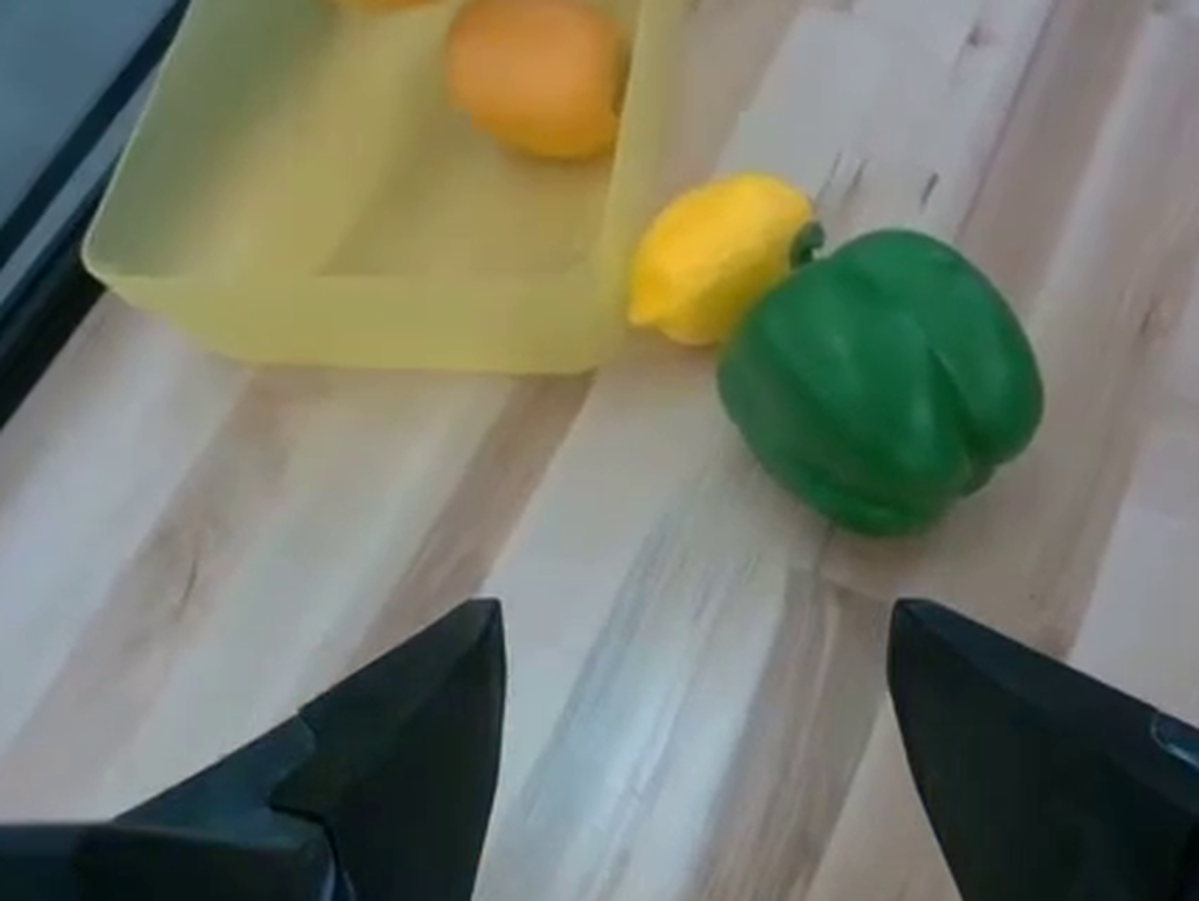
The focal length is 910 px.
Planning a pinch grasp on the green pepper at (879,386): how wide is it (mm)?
Approx. 79 millimetres.
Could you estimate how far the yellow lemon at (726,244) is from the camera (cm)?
Approx. 28.9 centimetres.
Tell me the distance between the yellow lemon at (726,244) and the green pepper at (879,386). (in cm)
Approx. 8.2 centimetres.
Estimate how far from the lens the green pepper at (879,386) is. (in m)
Approx. 0.234 metres.
